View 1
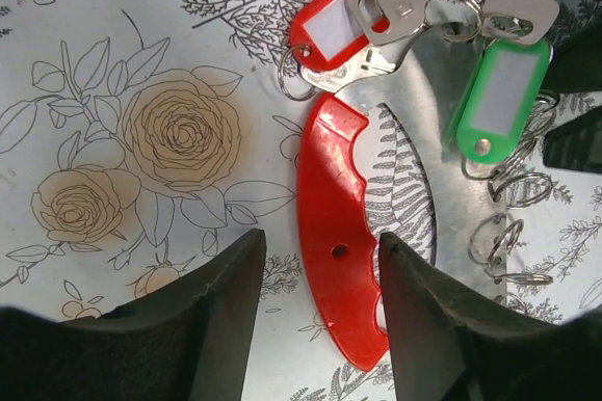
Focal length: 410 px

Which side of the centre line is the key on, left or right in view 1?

right

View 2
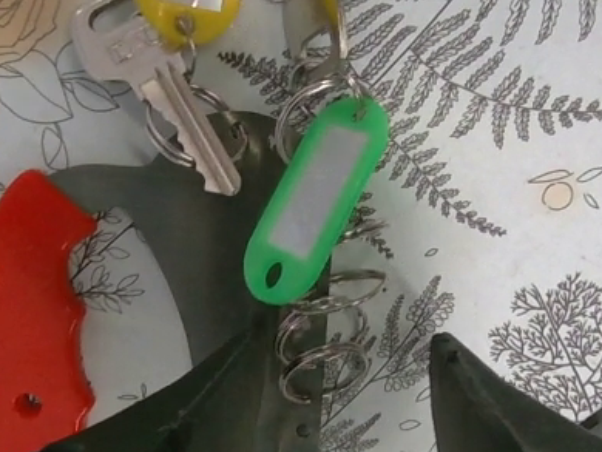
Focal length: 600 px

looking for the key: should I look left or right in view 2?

left

